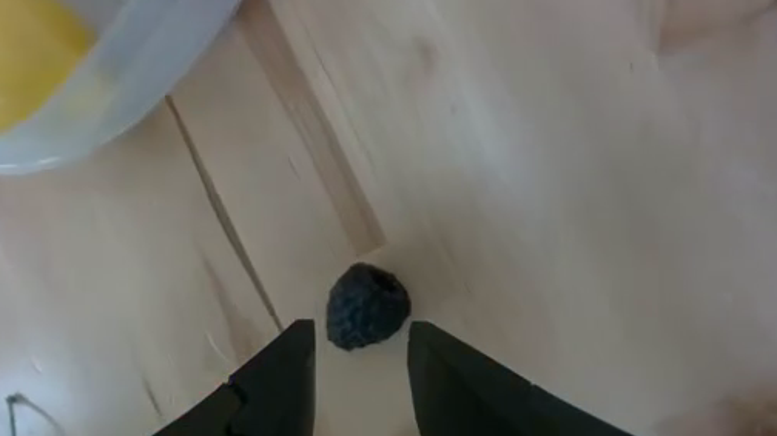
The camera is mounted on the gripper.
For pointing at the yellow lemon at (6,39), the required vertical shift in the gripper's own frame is up.
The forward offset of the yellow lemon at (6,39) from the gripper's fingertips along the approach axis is 57 mm.
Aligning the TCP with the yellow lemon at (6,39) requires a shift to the left.
